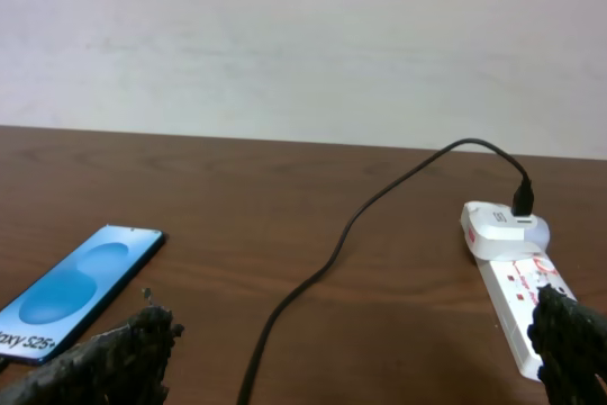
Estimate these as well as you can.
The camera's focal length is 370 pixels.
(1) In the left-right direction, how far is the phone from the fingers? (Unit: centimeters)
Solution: 23.2 cm to the left.
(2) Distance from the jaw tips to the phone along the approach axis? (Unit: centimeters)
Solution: 14.2 cm.
